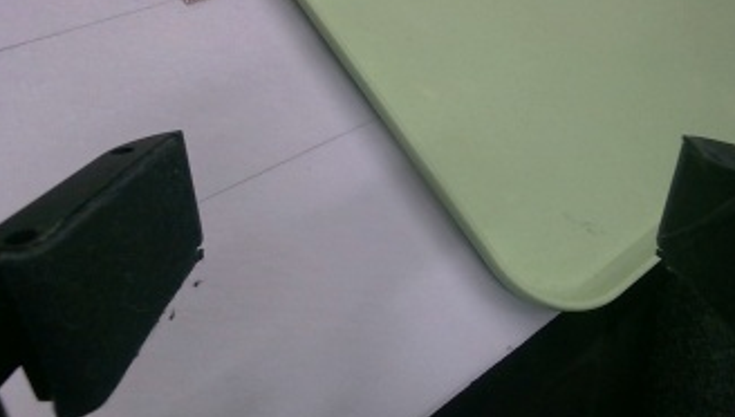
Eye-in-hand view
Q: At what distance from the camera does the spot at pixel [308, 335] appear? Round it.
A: 17 centimetres.
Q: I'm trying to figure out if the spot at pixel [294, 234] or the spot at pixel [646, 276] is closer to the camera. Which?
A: The spot at pixel [294, 234].
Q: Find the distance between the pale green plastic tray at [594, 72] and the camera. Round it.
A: 23 centimetres.
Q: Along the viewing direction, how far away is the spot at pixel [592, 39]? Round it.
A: 24 centimetres.
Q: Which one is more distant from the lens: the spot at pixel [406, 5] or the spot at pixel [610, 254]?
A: The spot at pixel [406, 5].
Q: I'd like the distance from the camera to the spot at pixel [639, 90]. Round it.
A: 23 centimetres.
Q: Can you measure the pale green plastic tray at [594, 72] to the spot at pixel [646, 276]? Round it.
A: 10 centimetres.
